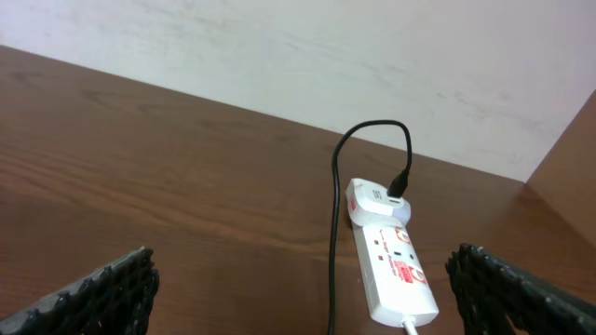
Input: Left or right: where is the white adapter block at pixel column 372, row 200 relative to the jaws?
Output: right
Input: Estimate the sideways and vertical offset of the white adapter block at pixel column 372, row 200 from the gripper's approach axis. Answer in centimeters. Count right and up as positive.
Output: (8.8, -10.9)
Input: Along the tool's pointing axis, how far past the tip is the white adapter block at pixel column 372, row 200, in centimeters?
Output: 22.9
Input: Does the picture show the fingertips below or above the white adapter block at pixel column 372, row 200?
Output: below
